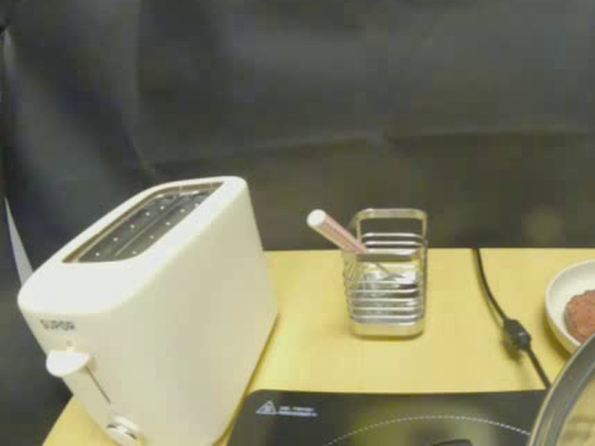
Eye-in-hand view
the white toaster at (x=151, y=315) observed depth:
0.275 m
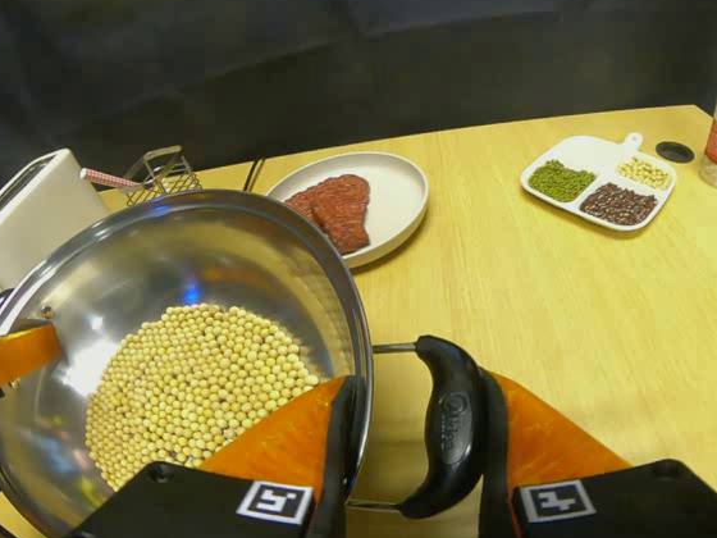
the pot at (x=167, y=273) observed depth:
0.260 m
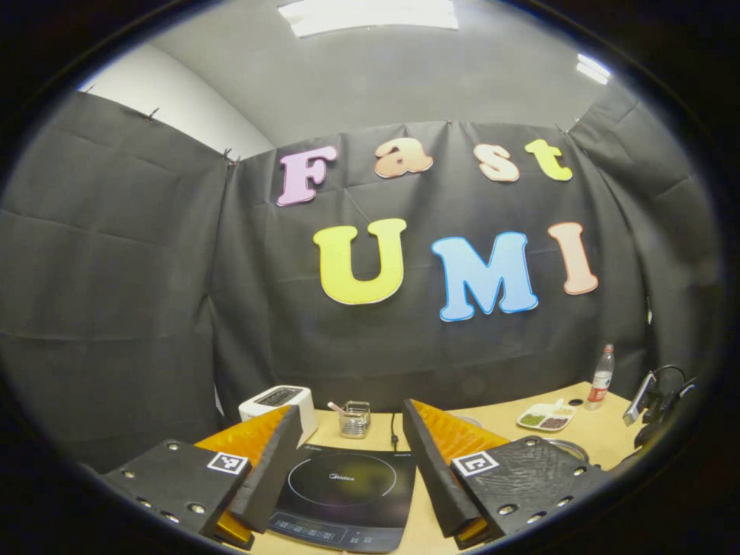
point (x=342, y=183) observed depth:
0.986 m
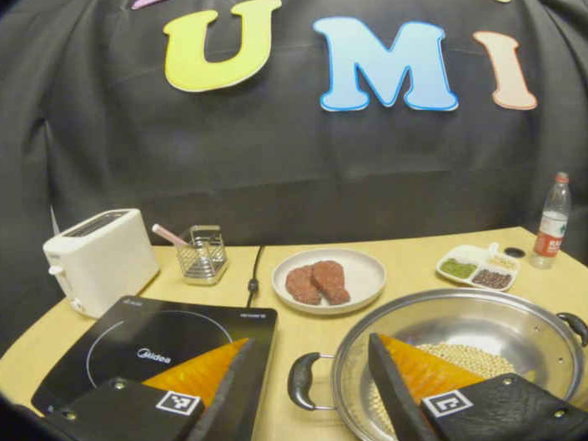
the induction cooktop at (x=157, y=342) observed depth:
0.291 m
